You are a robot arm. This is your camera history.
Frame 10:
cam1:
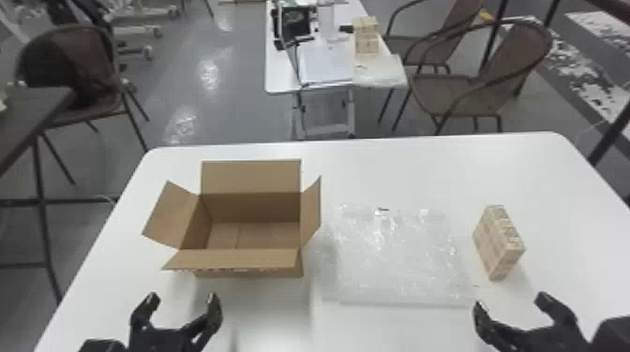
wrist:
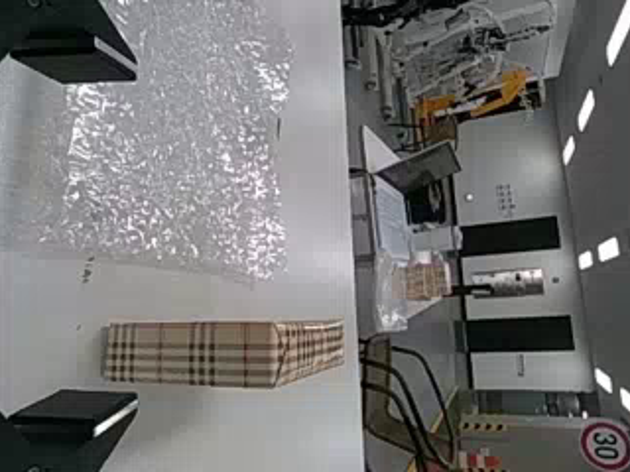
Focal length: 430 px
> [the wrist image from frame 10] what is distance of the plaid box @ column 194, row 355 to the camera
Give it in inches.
about 8.6 in
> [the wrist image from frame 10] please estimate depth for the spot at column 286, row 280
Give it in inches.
about 18.3 in
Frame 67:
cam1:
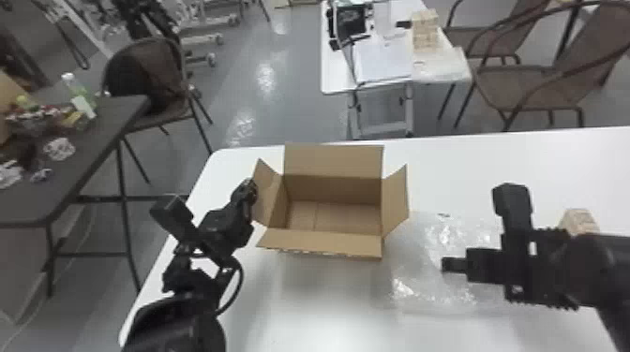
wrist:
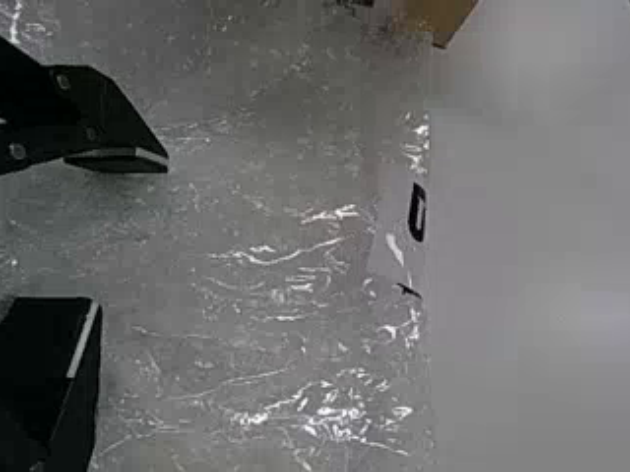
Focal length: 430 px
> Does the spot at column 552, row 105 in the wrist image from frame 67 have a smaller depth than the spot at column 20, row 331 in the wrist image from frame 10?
no
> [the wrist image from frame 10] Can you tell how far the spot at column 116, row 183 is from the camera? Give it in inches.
about 10.1 in
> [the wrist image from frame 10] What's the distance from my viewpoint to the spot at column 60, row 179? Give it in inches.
about 9.0 in
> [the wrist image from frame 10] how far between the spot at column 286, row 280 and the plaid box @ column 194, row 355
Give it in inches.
about 9.8 in
